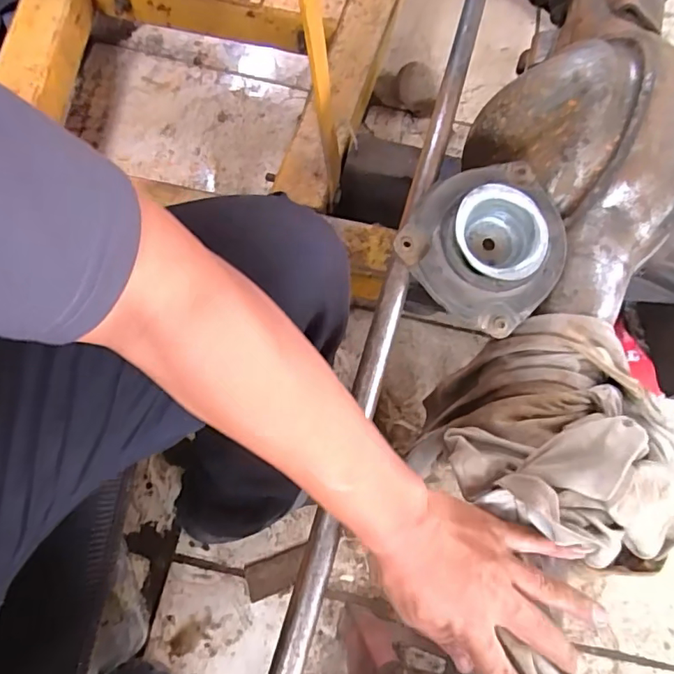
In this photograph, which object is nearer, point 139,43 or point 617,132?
point 617,132

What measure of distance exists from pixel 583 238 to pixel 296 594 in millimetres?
359

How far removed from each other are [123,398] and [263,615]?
0.451m

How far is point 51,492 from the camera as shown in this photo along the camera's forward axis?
0.329 metres

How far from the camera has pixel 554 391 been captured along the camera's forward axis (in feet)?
1.359

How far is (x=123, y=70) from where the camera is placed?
34.58 inches

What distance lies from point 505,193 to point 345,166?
31.1 centimetres

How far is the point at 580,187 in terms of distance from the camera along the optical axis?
1.449ft

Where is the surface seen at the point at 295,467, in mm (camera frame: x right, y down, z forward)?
(-24, 76, 304)

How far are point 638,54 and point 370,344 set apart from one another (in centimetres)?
33.2

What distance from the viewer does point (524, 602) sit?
1.151 ft

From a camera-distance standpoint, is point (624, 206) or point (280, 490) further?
point (280, 490)

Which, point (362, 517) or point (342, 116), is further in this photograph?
point (342, 116)

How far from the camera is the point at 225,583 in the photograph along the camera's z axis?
2.173ft

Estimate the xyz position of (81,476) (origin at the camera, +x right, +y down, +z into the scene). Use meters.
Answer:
(-0.164, 0.090, 0.336)

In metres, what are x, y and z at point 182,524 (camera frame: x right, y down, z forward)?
(-0.195, 0.236, 0.660)

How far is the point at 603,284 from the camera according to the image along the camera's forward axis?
43.9cm

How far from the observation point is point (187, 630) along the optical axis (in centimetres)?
64.1

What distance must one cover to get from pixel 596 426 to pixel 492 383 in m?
0.097

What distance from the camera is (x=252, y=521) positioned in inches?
23.33

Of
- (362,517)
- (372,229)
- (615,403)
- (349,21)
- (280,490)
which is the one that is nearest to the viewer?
(362,517)

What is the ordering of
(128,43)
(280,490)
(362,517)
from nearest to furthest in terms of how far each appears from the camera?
(362,517)
(280,490)
(128,43)

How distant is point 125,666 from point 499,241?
0.604m
